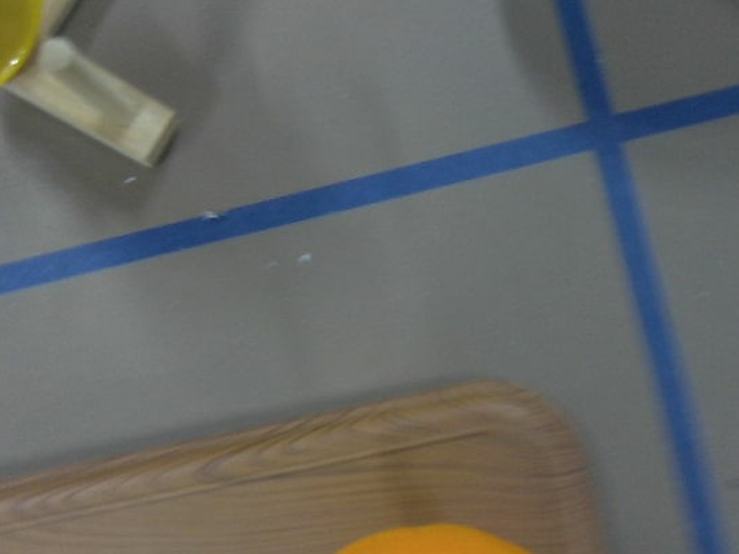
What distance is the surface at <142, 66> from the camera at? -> 8.8 in
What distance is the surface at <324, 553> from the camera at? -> 7.5 in
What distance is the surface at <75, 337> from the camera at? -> 8.5 in
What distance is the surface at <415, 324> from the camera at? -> 8.3 in
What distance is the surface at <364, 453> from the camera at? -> 7.6 in
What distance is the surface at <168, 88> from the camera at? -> 8.8 in
